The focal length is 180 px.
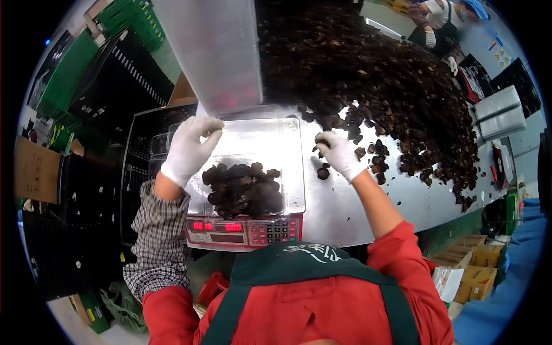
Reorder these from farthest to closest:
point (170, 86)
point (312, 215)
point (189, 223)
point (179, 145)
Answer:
1. point (170, 86)
2. point (312, 215)
3. point (189, 223)
4. point (179, 145)

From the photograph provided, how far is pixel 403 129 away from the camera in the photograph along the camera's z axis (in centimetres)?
50.0

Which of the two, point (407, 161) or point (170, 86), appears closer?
point (407, 161)

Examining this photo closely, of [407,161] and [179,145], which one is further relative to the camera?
[407,161]

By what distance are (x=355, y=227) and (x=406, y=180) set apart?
0.251 metres

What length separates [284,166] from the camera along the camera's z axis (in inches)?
14.81

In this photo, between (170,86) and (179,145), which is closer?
(179,145)

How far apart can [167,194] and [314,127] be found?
1.433 feet

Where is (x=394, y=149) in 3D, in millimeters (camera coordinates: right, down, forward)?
(382, -82, 511)

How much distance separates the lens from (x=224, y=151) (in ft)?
1.261

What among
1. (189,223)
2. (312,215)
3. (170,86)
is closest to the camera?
(189,223)

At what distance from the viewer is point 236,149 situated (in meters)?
0.387

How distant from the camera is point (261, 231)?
39.3 cm

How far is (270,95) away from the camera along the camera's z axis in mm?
514

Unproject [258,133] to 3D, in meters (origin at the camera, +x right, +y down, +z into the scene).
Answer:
(-0.055, -0.093, 0.397)

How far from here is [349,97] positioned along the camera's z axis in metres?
0.538

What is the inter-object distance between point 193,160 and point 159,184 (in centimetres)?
6.8

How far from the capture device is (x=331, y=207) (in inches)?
18.30

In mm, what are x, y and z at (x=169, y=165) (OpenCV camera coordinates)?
(-165, -13, 220)

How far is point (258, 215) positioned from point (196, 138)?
0.584 feet

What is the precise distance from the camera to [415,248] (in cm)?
23.3

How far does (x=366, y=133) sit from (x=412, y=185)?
0.821ft

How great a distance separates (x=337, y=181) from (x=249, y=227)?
0.895 feet
